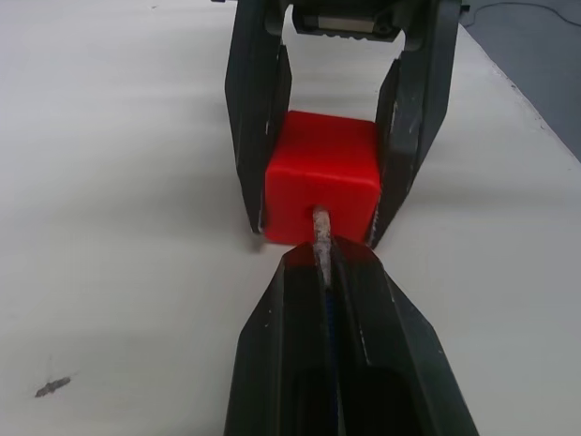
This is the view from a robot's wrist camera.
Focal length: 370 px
Does the red cube seen at (323, 180) sit beyond the 3.8 cm mark from the camera?
A. No
B. Yes
B. Yes
Does the point at (133, 211) sit beyond the 6 cm mark from the camera?
A. No
B. Yes
B. Yes
Does the point at (385, 121) sit beyond the 6 cm mark from the camera?
A. Yes
B. No
A. Yes
Does the point at (418, 335) sit beyond the 3.2 cm mark from the camera?
A. No
B. Yes
B. Yes
Does the point at (177, 222) sit beyond the 7.5 cm mark from the camera?
A. Yes
B. No
A. Yes
Does the point at (431, 22) sit beyond the 20 cm mark from the camera?
A. No
B. Yes
A. No
Please tell me the depth of the point at (371, 241) as seen from the camera.
A. 21.6 cm
B. 10.7 cm
B. 10.7 cm
Find the depth of the point at (350, 192).
A. 9.5 cm
B. 20.9 cm
A. 9.5 cm
